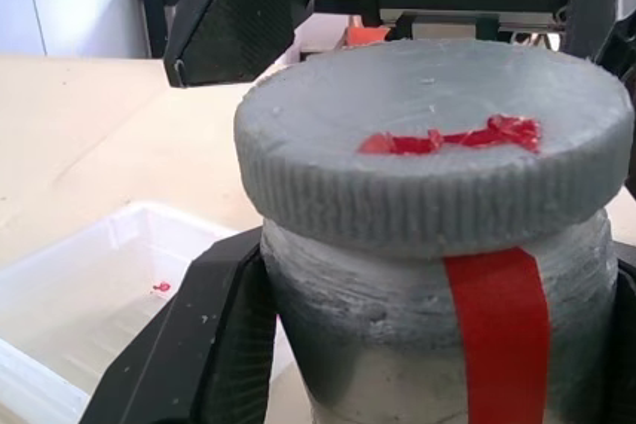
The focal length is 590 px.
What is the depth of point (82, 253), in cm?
29.4
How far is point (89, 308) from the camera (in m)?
0.299
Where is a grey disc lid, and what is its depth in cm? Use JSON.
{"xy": [455, 200], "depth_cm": 5.9}
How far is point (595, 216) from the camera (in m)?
0.069
